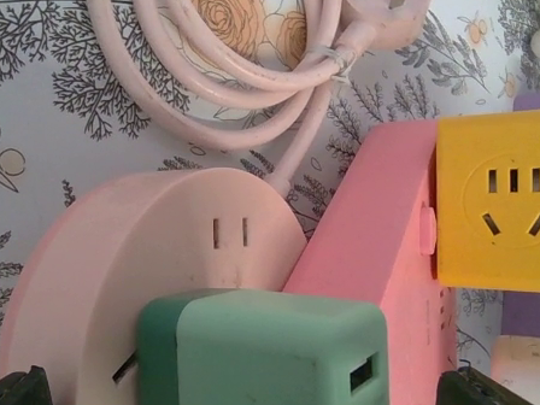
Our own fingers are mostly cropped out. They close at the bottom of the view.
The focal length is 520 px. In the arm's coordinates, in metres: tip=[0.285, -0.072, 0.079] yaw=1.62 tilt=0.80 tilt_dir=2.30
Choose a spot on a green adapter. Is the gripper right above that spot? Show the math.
Green adapter: pixel (263, 391)
Going straight down, the gripper lands at: (242, 398)
Gap right in the image ≈ -0.002 m
Gap up in the image ≈ 0.004 m
Image right, in the arm's axes = (cos(yaw), sin(yaw)) = (cos(1.62), sin(1.62)) = (-0.049, 0.999)
Image up, in the arm's axes = (-sin(yaw), cos(yaw)) = (-0.999, -0.049)
Move = gap right × image right + gap up × image up = -0.002 × (-0.049, 0.999) + 0.004 × (-0.999, -0.049) = (-0.004, -0.002) m
New position = tip + move = (0.285, -0.072) + (-0.004, -0.002) = (0.281, -0.074) m
Distance to move = √((-0.004)² + (-0.002)²) = 0.004 m
Lined up (within 0.02 m)? 0.004 < 0.02, so yes
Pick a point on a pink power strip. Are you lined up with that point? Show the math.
Pink power strip: pixel (367, 256)
Going straight down, the gripper lands at: (242, 398)
Gap right in the image ≈ 0.063 m
Gap up in the image ≈ 0.023 m
Image right, in the arm's axes = (cos(yaw), sin(yaw)) = (cos(1.62), sin(1.62)) = (-0.049, 0.999)
Image up, in the arm's axes = (-sin(yaw), cos(yaw)) = (-0.999, -0.049)
Move = gap right × image right + gap up × image up = 0.063 × (-0.049, 0.999) + 0.023 × (-0.999, -0.049) = (-0.026, 0.062) m
New position = tip + move = (0.285, -0.072) + (-0.026, 0.062) = (0.259, -0.010) m
Distance to move = √((-0.026)² + 0.062²) = 0.067 m
Lined up (within 0.02 m)? 0.067 ≥ 0.02, so no
